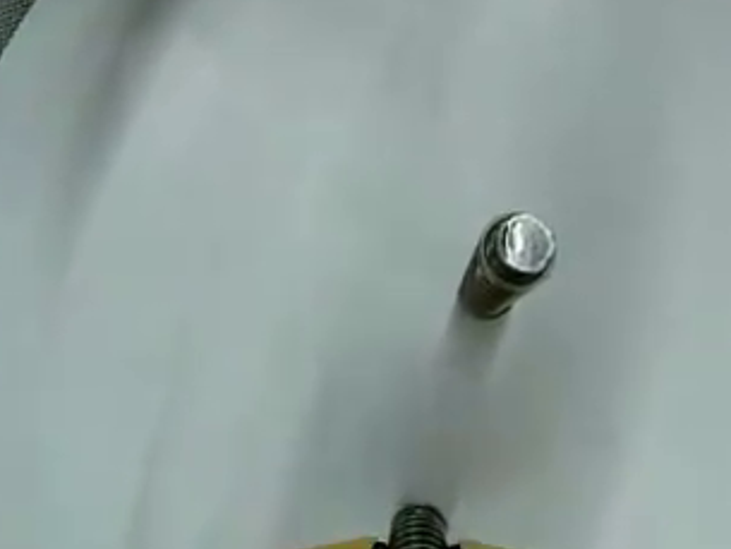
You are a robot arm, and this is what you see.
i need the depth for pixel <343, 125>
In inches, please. 6 in.
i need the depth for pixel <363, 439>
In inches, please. 6 in.
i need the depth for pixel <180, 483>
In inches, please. 6 in.
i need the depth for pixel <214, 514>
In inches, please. 6 in.
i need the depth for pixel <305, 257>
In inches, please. 6 in.
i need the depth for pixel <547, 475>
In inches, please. 5 in.
